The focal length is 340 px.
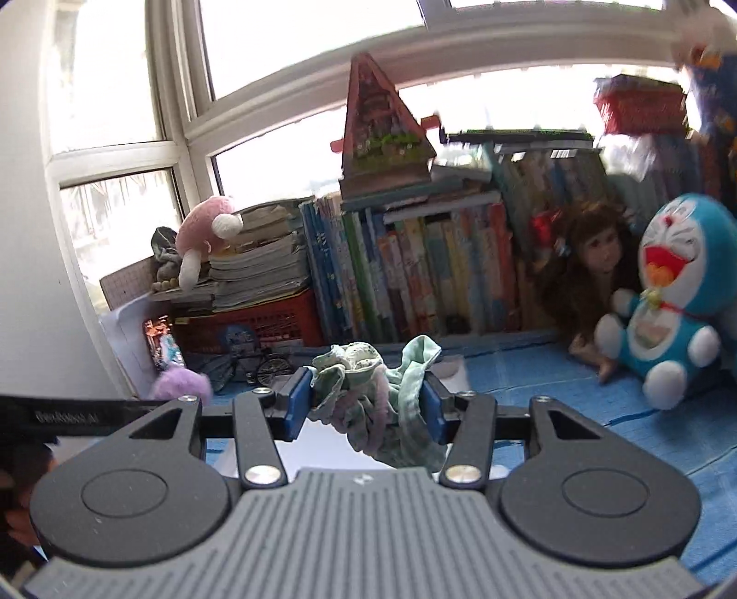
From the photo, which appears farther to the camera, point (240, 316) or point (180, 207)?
point (180, 207)

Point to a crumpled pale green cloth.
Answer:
(377,396)

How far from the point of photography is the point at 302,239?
0.60m

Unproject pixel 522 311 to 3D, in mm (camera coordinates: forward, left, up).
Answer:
(556, -274, -30)

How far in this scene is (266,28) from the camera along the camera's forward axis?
27.34 inches

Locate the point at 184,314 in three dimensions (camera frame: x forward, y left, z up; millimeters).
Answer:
(677, 395, -44)

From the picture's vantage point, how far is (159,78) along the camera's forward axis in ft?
2.33

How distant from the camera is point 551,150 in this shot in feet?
1.66

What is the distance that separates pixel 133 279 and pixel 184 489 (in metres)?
0.80

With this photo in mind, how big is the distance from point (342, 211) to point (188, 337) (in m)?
0.46

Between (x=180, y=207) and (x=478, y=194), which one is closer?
(x=478, y=194)

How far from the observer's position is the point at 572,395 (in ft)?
1.21

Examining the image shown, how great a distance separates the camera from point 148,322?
66.0 centimetres

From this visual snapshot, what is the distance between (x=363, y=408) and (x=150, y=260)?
2.604 ft

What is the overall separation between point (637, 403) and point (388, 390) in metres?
0.38

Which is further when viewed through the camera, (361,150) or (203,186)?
(203,186)

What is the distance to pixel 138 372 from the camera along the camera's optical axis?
0.62 metres

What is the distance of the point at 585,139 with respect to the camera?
489 millimetres
